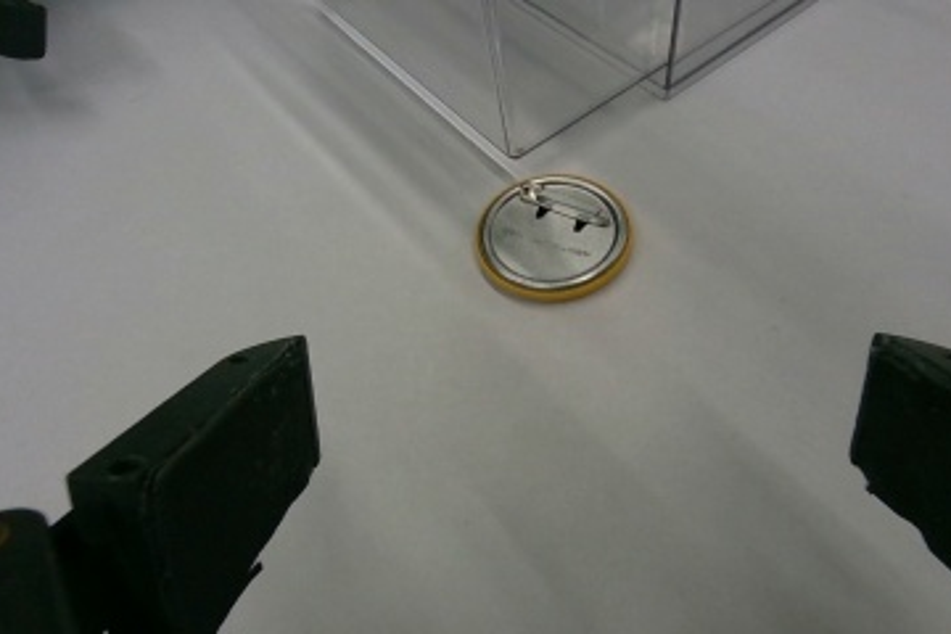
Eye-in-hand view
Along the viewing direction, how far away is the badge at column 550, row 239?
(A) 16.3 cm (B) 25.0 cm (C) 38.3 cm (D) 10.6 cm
(A) 16.3 cm
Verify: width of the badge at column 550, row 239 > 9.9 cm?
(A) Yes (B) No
(B) No
